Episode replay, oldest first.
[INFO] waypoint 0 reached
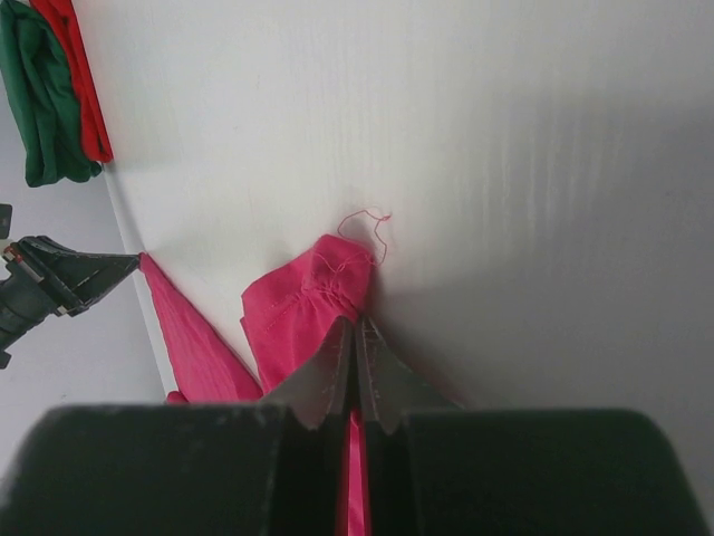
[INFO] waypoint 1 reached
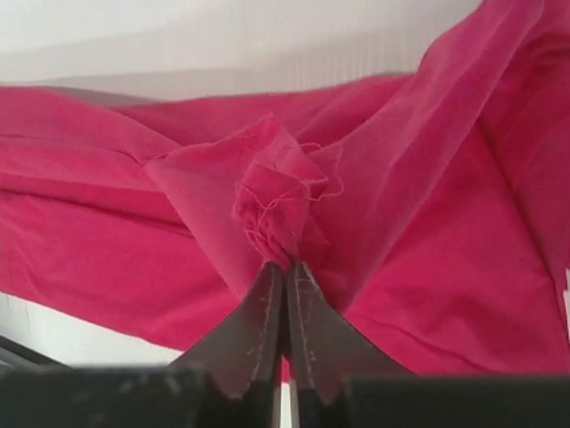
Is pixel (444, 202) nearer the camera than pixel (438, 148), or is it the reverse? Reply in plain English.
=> Pixel (438, 148) is closer.
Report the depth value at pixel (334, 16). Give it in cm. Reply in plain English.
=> 31.6 cm or so.
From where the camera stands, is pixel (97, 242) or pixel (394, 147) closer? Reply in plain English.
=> Looks like pixel (394, 147).
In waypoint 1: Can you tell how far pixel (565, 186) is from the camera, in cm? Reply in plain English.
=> Roughly 25.0 cm.
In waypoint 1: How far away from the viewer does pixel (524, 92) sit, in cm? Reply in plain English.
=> Roughly 25.7 cm from the viewpoint.
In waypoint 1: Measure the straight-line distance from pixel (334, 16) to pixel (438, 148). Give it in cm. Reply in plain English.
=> Approximately 16.1 cm.
